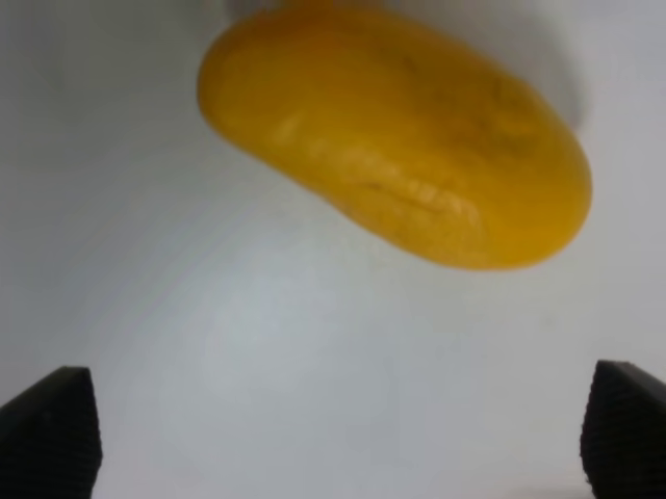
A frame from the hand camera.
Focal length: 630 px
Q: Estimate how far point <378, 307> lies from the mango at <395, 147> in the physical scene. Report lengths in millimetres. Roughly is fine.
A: 85
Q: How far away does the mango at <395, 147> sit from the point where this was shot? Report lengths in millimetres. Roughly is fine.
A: 167
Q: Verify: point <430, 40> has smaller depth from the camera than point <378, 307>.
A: yes
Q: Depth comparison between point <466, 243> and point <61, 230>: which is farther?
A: point <61, 230>
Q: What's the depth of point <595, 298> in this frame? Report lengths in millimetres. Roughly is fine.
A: 237
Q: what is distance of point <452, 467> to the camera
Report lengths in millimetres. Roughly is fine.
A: 269
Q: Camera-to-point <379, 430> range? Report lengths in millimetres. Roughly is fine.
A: 261
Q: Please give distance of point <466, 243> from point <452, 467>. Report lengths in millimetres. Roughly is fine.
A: 129
